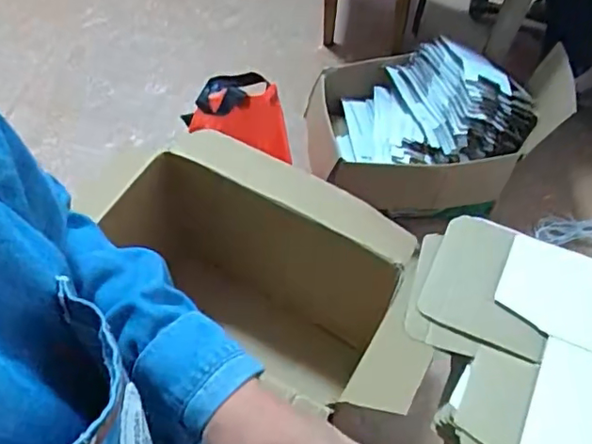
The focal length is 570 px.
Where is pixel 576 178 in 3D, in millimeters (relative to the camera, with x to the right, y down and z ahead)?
(689, -108, 1411)

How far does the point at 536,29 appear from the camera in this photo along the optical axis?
1.473 m

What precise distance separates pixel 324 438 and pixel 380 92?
43.83 inches

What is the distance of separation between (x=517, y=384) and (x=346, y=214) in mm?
431

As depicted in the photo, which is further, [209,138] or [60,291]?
[209,138]

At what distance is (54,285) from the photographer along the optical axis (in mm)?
255

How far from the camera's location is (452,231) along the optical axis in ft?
1.832

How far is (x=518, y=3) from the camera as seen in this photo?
1.283 meters

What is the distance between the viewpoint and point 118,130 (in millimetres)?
1368

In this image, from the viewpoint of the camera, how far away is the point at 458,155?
48.09 inches

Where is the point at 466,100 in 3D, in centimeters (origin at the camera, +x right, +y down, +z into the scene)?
(34.9, -25.0, 117.5)

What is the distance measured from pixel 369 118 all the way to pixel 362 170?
268 mm

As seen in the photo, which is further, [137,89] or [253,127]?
[137,89]

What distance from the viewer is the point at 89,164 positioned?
4.302 ft

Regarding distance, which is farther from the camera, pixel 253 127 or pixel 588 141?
pixel 588 141

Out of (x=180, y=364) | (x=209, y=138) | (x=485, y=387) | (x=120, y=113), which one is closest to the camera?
(x=180, y=364)

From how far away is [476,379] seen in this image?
1.594 ft

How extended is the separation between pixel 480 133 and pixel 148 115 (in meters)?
0.764

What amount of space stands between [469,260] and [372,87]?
87.9cm

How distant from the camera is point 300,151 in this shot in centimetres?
140.0

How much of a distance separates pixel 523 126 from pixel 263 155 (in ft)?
1.946

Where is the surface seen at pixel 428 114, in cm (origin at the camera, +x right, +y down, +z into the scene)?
(28.6, -23.3, 123.8)

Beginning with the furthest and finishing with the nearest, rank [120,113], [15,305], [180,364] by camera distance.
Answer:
[120,113] → [180,364] → [15,305]
